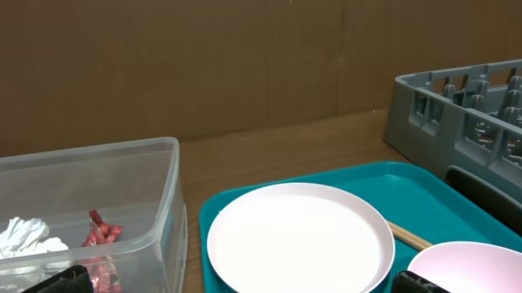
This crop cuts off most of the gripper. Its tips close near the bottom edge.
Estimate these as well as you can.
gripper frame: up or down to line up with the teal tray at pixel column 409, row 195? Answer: Down.
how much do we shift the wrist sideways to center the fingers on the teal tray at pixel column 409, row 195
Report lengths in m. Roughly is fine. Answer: 0.21 m right.
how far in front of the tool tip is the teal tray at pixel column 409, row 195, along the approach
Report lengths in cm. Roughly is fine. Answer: 27 cm.
